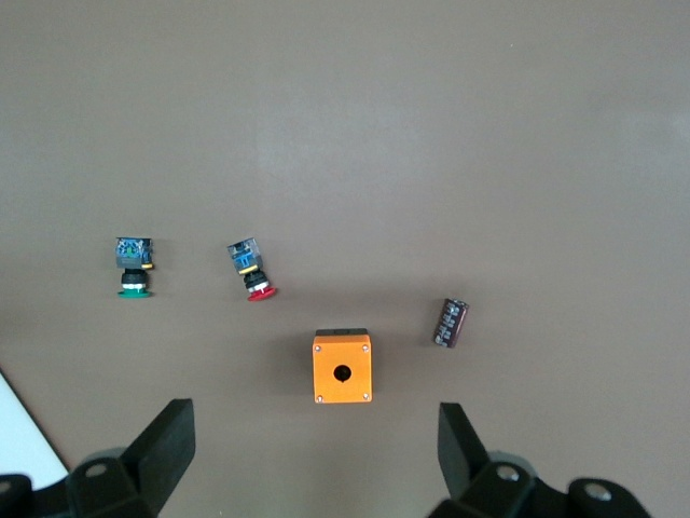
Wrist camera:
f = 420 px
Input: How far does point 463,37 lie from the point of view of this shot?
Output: In this image, the depth of point 463,37 is roughly 0.525m.
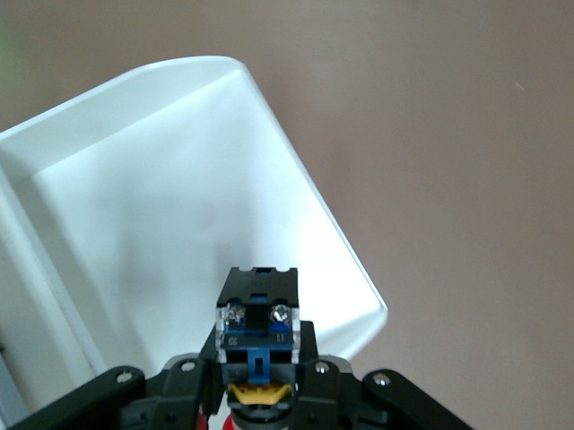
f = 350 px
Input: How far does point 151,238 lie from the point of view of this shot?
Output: In this image, the depth of point 151,238 is roughly 0.300m.
